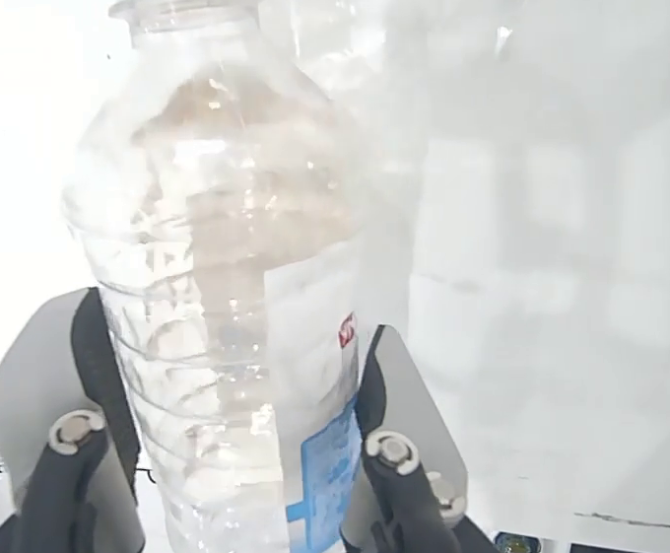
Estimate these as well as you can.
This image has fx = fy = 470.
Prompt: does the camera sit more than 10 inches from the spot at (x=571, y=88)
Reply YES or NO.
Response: NO

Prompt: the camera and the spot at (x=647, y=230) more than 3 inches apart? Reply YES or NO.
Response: YES

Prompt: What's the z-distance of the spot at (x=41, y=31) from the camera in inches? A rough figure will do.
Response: 6 inches

